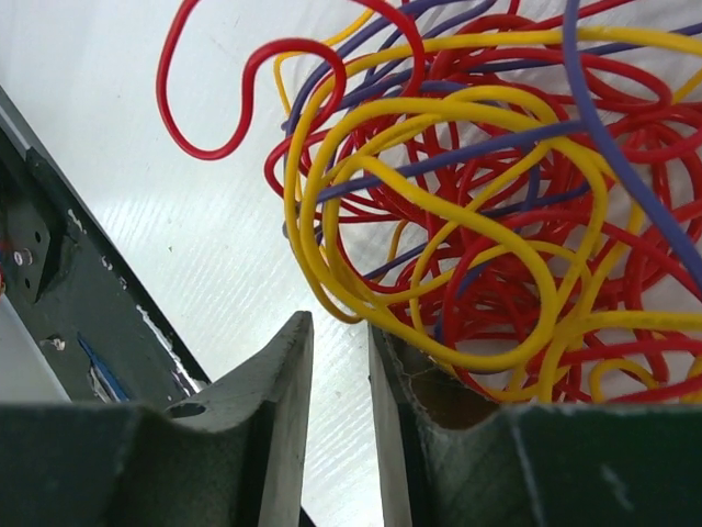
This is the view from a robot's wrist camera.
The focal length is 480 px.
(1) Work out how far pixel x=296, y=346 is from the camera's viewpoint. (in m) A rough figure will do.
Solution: Looks like 0.11m.
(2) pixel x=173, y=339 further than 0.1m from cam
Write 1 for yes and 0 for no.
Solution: 1
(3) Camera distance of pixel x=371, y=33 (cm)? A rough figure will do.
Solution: Estimated at 13cm.
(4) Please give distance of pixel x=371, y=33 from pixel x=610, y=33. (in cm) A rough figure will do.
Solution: Straight line: 6cm.
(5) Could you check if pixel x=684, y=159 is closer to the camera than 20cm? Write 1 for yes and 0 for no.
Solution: 1
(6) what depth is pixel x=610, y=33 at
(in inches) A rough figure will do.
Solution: It's about 3in away.
